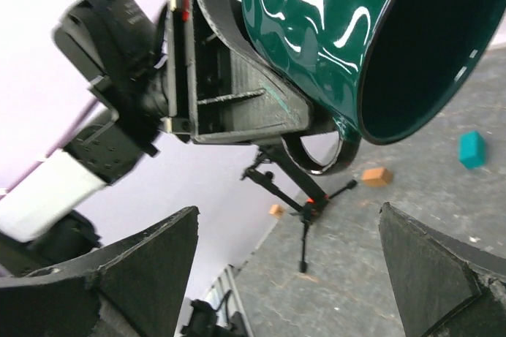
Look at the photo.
Operator: Estimate how far the green mug sits to the left or right of the gripper tips.
(A) right by 5 centimetres (B) left by 5 centimetres
Robot: A
Operator: How far must you still advance to be level with the green mug?
(A) 8 centimetres (B) 13 centimetres (C) 5 centimetres
Robot: C
